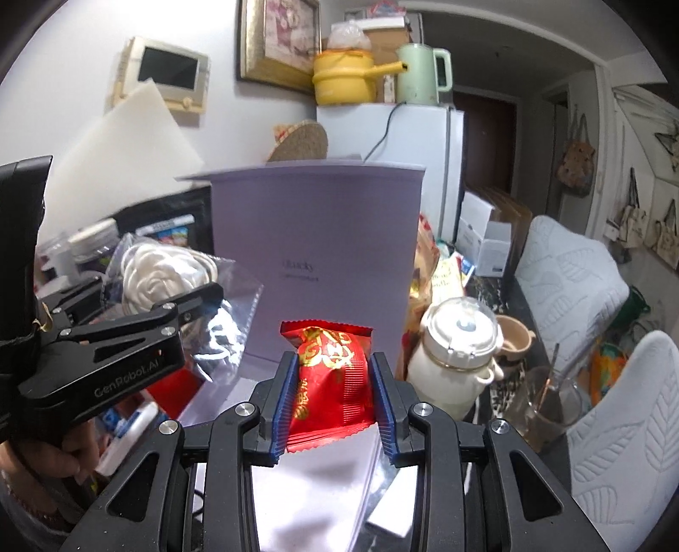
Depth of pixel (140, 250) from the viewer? Maybe 14.5 cm.
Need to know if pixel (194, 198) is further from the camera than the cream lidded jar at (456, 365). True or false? true
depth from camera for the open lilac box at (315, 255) 24.8 cm, roughly.
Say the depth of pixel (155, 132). Pixel (155, 132) sits about 33.1 cm away.
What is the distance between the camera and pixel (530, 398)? The depth is 19.9 cm.
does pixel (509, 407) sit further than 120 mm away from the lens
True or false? true
